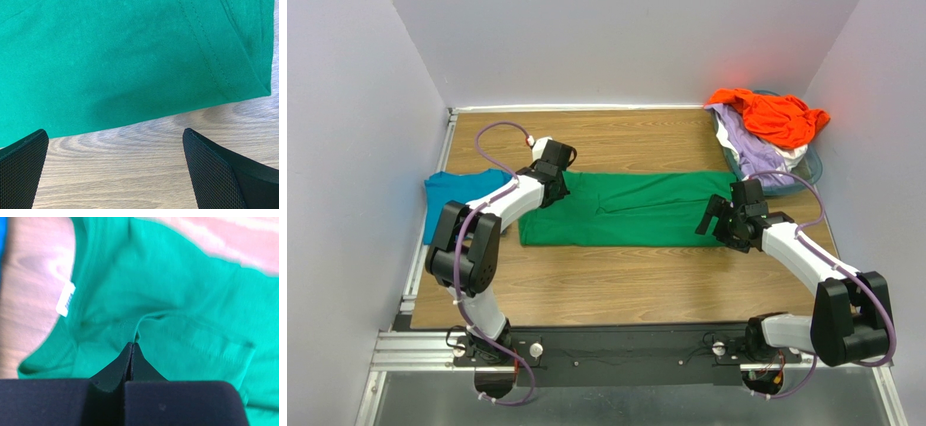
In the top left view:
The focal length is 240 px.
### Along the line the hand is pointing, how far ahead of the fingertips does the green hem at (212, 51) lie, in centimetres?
About 4.0 cm.

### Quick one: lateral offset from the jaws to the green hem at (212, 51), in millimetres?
62 mm right.

